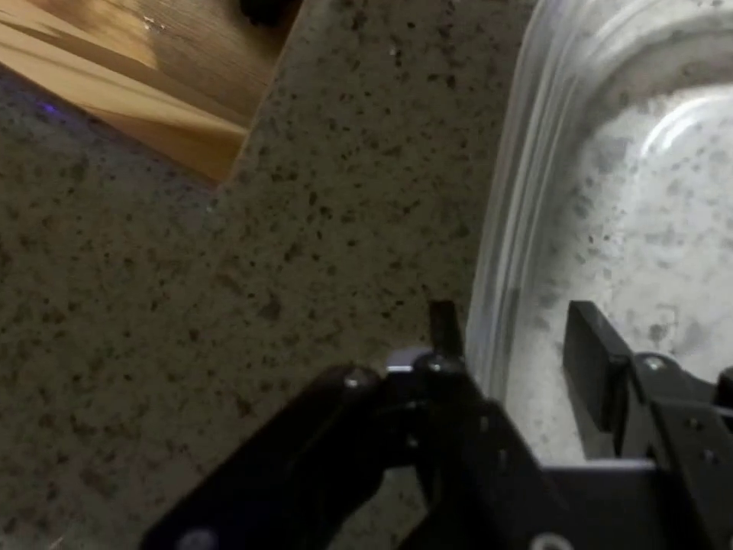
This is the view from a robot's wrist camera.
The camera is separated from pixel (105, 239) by 219 millimeters.
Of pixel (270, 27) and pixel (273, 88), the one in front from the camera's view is pixel (273, 88).
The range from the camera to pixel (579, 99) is 172 millimeters.
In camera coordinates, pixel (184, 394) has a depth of 218 millimeters.
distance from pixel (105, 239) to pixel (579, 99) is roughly 176 millimeters
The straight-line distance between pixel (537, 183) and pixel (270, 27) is 1042 millimeters.
